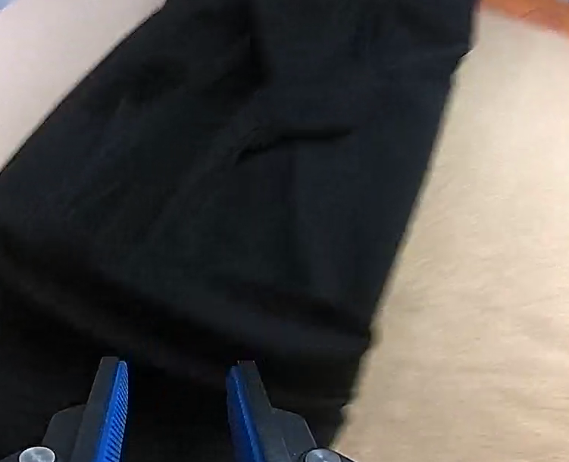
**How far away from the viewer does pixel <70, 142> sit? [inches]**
9.0

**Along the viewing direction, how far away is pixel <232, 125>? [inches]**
8.6

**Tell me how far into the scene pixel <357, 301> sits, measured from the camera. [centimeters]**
16.6

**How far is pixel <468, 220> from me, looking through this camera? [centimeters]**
19.3

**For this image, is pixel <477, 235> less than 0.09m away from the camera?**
No

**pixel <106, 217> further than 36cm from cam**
No

